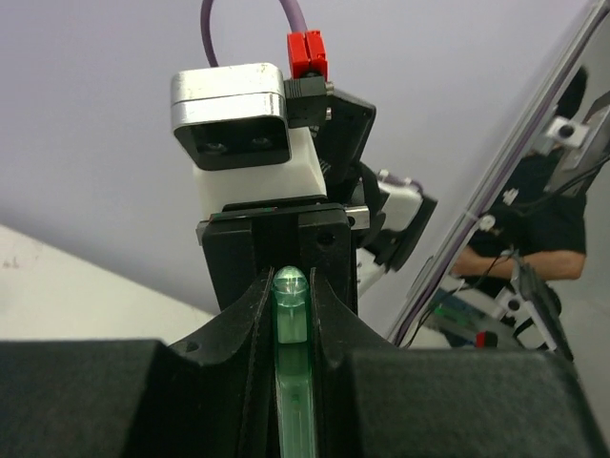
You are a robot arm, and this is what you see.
the point at (284,51) depth: 659 mm.
farther target (the point at (247,260), the point at (458,417)): The point at (247,260).
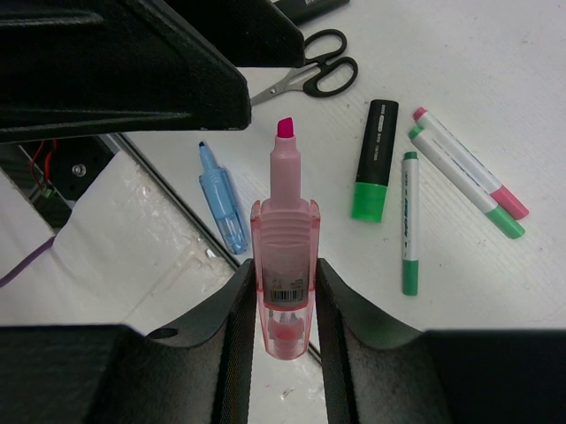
the point at (274,235) depth: 128 mm.
farther target (the point at (540,182), the point at (62,153)): The point at (62,153).
